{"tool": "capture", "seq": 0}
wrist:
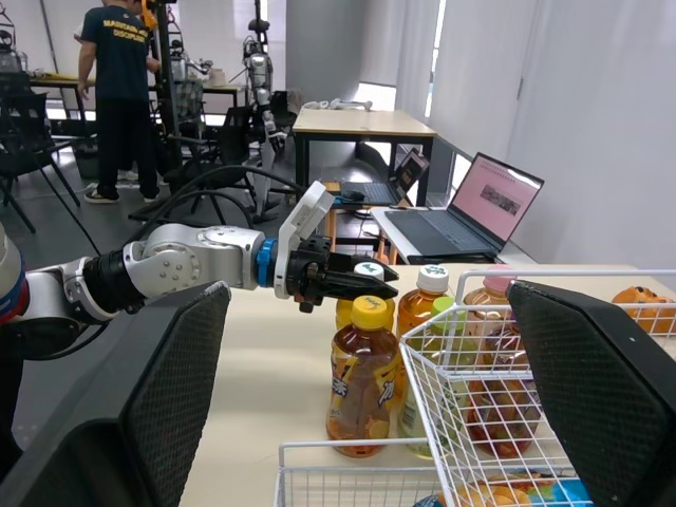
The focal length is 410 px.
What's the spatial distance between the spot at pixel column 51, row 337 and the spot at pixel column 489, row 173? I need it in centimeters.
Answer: 113.3 centimetres
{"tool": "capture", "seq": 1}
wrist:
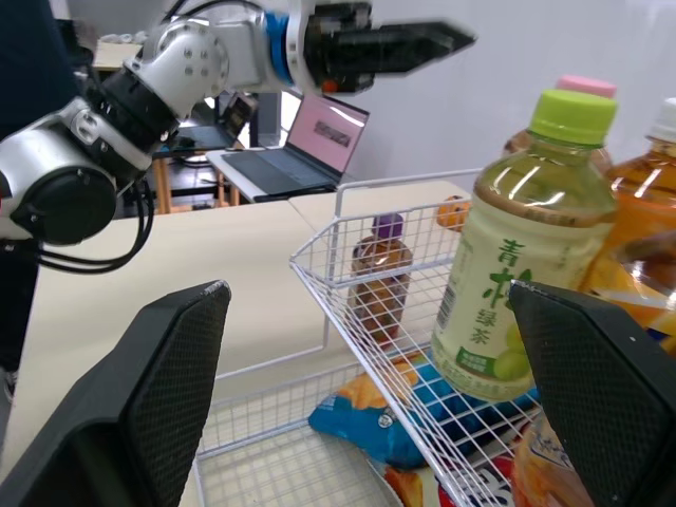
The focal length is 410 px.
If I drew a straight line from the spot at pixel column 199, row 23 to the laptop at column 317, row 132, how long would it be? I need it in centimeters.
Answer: 96.3 centimetres
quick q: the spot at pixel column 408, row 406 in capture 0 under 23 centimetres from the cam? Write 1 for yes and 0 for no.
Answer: 0
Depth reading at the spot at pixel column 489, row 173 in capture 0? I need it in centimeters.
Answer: 120.2 centimetres
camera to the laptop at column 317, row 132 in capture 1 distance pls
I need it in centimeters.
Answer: 123.7 centimetres
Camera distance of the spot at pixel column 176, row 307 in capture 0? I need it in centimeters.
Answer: 7.6 centimetres
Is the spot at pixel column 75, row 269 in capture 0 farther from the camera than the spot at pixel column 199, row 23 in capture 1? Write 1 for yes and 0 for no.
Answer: 1
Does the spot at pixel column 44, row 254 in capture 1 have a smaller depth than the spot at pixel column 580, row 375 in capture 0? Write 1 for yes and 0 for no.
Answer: 0
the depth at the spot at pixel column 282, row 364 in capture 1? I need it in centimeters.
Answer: 42.8 centimetres
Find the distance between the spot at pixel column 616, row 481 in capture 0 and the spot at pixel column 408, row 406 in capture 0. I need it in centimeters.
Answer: 33.6 centimetres
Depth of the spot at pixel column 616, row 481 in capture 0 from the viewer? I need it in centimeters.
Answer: 6.7 centimetres
